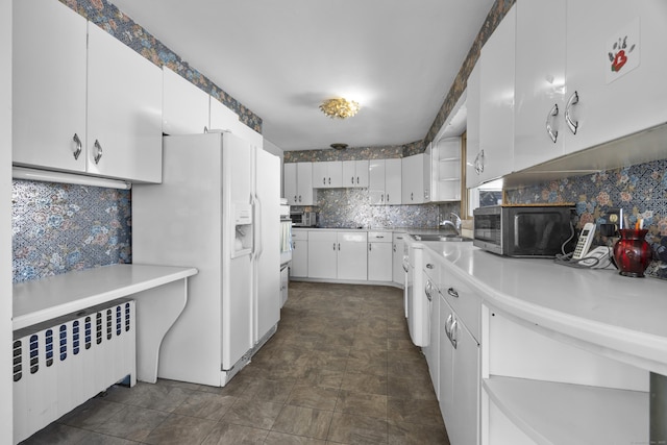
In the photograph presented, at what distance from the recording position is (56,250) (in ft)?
5.33

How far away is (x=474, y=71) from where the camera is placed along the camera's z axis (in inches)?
69.4

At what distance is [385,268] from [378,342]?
2.11 meters

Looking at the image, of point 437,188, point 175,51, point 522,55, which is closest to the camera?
point 522,55

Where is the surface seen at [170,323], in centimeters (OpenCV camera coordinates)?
(-108, 67, 189)

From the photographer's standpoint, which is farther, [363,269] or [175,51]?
[363,269]

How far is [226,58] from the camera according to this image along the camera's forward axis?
8.13 feet

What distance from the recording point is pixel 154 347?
1921mm

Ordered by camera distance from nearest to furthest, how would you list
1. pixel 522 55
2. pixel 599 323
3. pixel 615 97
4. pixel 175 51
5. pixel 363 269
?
pixel 599 323
pixel 615 97
pixel 522 55
pixel 175 51
pixel 363 269

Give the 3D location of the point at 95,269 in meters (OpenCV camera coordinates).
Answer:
(-1.51, 0.30, 1.81)

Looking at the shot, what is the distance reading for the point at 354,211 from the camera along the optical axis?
5363 mm

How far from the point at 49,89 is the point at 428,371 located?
2717 mm

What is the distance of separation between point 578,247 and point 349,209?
4.29 meters

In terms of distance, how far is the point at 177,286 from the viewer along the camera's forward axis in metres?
1.87

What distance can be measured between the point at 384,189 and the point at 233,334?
366cm

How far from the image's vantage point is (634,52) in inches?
25.6

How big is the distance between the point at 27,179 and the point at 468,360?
223 centimetres

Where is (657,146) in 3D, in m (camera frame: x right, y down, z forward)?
(0.89, -0.21, 0.78)

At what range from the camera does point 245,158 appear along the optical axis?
210 cm

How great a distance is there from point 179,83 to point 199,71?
0.64 m

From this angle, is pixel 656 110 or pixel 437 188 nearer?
pixel 656 110

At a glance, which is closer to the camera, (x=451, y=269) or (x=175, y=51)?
(x=451, y=269)

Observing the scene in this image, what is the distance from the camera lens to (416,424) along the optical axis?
156 cm
